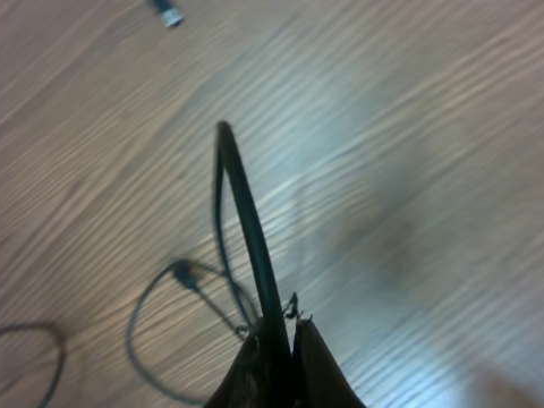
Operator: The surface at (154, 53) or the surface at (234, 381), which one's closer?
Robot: the surface at (234, 381)
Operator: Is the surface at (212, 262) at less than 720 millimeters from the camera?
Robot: yes
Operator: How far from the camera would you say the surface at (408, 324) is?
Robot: about 325 millimeters
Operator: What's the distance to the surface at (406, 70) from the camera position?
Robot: about 315 millimeters
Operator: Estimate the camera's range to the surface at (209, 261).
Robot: about 353 millimeters
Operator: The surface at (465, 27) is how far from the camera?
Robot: about 305 millimeters
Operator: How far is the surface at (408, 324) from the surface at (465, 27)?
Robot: about 266 millimeters
